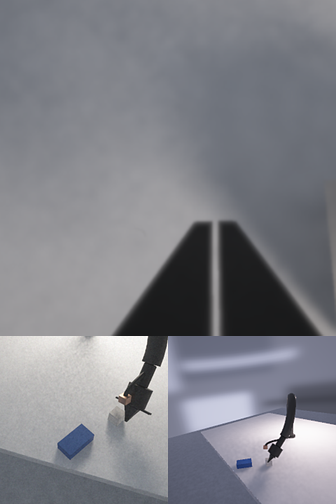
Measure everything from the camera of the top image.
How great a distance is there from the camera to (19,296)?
0.152 metres

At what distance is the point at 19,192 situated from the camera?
0.156 meters

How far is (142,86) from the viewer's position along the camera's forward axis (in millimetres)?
141

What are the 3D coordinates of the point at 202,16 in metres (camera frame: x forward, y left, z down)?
(0.135, -0.011, -0.050)

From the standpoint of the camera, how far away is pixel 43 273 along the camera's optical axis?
150 mm

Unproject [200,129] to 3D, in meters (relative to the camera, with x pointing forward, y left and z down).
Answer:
(0.132, -0.010, -0.012)

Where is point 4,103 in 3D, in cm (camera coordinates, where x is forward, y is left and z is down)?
(16.2, 5.9, -2.4)

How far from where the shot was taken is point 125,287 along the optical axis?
138mm

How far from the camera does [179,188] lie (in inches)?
5.25

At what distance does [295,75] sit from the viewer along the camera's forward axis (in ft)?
0.400

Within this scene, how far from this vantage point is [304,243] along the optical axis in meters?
0.118

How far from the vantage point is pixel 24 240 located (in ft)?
0.504
